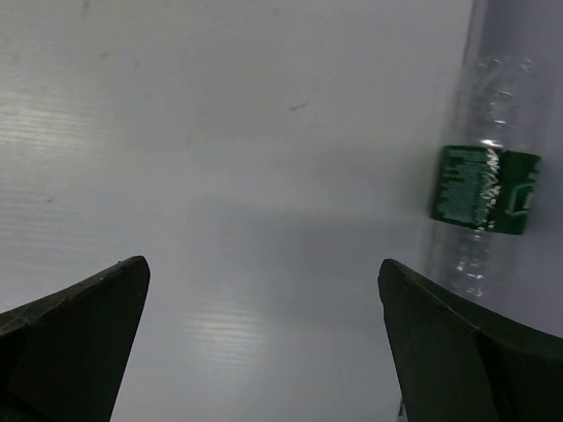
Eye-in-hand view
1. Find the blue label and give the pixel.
There isn't a blue label in this view.
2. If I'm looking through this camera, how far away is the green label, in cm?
The depth is 26.8 centimeters.
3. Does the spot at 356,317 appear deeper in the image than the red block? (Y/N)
There isn't a red block in this view.
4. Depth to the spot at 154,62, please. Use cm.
About 25.8 centimeters from the camera.
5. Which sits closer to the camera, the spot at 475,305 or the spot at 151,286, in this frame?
It's the spot at 475,305.
